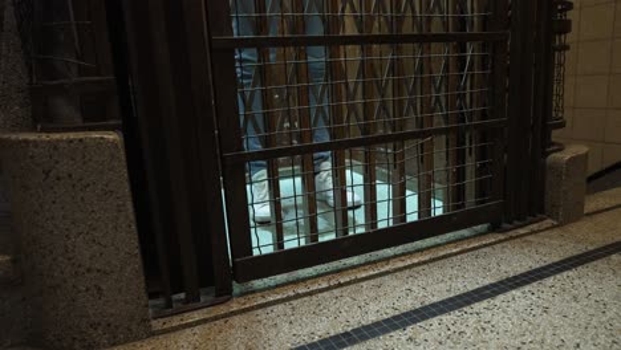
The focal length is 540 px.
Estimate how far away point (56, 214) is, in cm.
125.1
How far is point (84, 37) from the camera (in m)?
1.30
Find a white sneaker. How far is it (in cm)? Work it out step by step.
Location: (260, 198)
Endpoints: (259, 171), (262, 223)
Size in pixels = sqrt((262 - 259)^2 + (223 - 171)^2) = 52 px
Real size ≈ 21.4 cm
Distance from the camera = focal length * real size / size in pixels = 540 * 21.4 / 52 = 222.2 cm
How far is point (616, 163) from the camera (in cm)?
237.8
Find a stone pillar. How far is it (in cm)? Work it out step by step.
Location: (567, 183)
Endpoints: (561, 223), (571, 145)
Size in pixels = sqrt((571 - 561)^2 + (223 - 145)^2) = 79 px
Real size ≈ 27.1 cm
Distance from the camera = focal length * real size / size in pixels = 540 * 27.1 / 79 = 185.2 cm
